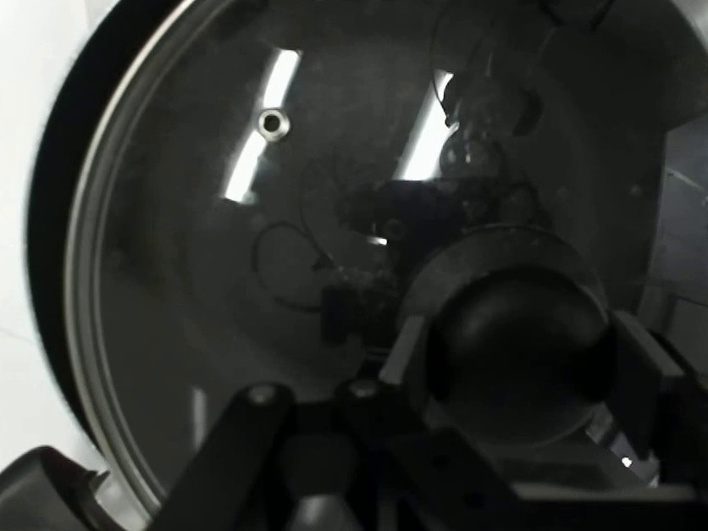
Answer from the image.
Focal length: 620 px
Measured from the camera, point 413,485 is 8.8 centimetres away.
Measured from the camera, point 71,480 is 25.2 centimetres away.
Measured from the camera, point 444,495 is 8.5 centimetres away.
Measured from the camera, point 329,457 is 10.8 centimetres away.
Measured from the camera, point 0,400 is 35.6 centimetres away.
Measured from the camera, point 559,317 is 15.1 centimetres away.
